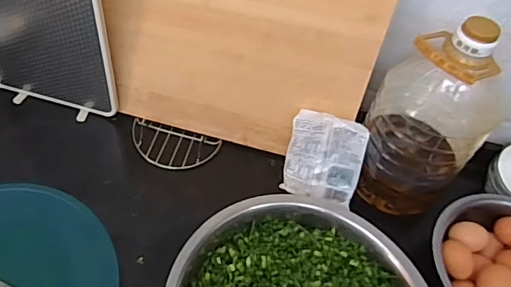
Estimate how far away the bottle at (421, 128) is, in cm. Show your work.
Endpoints: (501, 30), (360, 197)
Actual size ≈ 33.3 cm
Apparent size = sqrt((501 - 360)^2 + (197 - 30)^2) = 219 px
Focal length ≈ 450 px
Depth = focal length * actual size / apparent size = 450 * 33.3 / 219 = 68.4 cm
